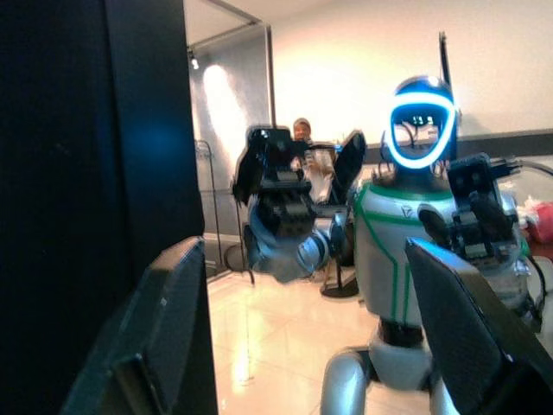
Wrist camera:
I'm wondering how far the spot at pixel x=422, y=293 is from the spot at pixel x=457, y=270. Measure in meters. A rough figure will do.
Around 0.02 m.
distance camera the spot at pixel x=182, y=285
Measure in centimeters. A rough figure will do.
9 cm from the camera.
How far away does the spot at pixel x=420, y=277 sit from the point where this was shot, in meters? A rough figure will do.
Approximately 0.10 m.
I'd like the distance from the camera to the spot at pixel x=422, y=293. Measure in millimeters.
Roughly 100 mm.
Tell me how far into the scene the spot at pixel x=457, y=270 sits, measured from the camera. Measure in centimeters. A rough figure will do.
Looks like 8 cm.
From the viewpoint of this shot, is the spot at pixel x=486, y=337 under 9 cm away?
Yes.
